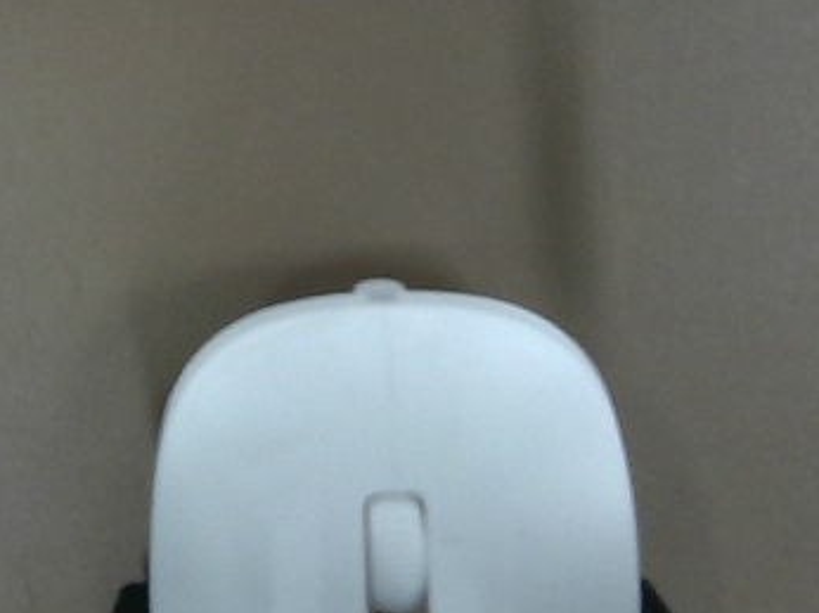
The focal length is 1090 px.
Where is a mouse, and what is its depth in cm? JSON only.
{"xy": [394, 533], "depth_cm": 12.6}
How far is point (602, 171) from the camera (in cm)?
13.5
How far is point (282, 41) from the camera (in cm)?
13.0
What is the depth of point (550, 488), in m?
0.126
